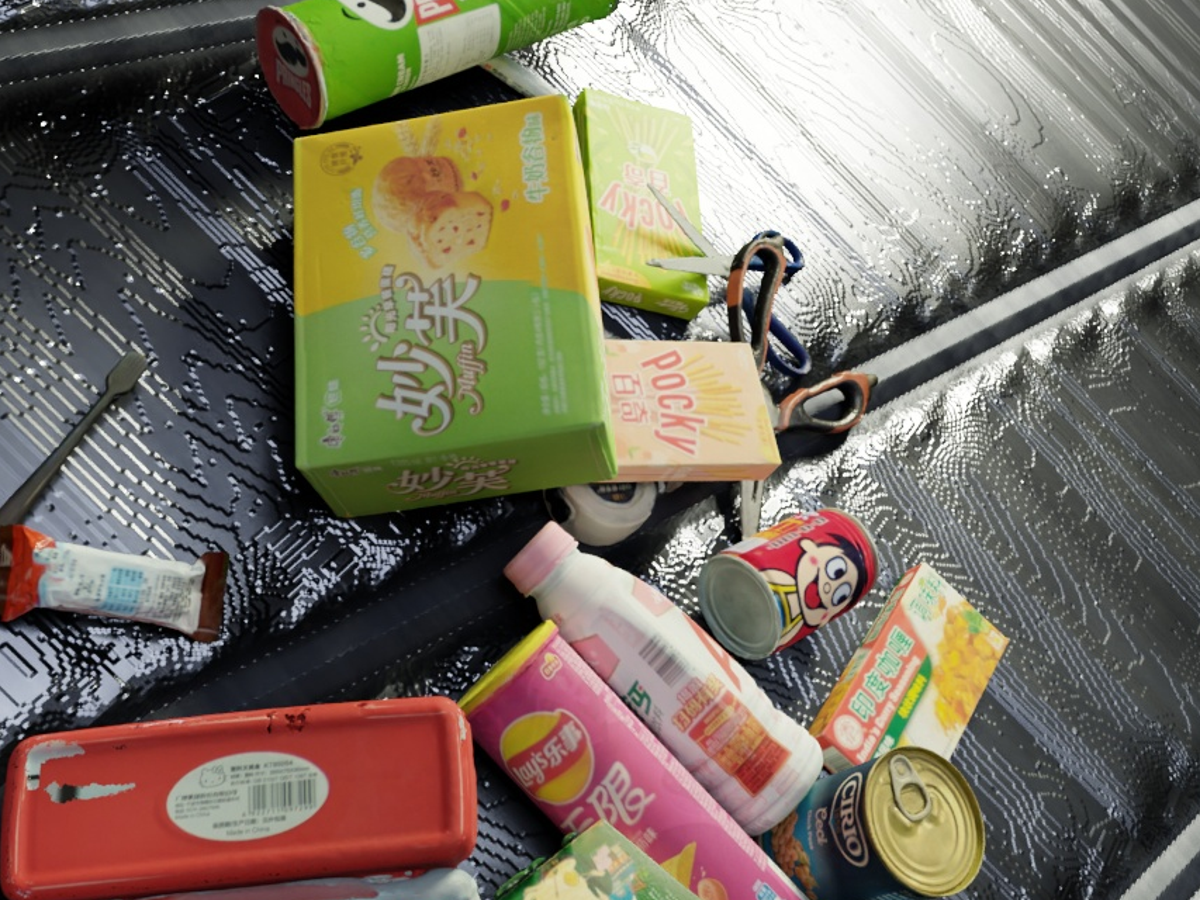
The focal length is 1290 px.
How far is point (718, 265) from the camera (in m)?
0.860
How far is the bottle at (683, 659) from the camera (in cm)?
70.0
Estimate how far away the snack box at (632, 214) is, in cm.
86.6
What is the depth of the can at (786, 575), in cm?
76.6
